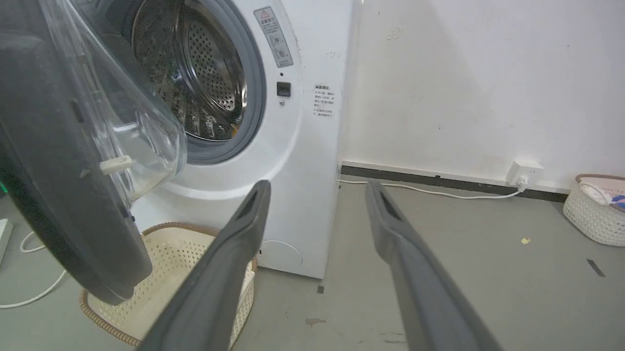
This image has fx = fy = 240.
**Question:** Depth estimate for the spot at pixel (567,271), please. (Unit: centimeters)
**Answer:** The estimated depth of the spot at pixel (567,271) from the camera is 66.2 cm.

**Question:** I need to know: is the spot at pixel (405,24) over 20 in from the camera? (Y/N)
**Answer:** Y

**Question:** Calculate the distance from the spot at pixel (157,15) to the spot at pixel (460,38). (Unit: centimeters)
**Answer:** The 3D distance between the spot at pixel (157,15) and the spot at pixel (460,38) comes to 80.6 cm.

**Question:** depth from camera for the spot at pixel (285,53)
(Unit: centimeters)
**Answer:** Seen from the camera, the spot at pixel (285,53) lies at a depth of 35.1 cm.

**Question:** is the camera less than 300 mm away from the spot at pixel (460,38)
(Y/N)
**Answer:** N

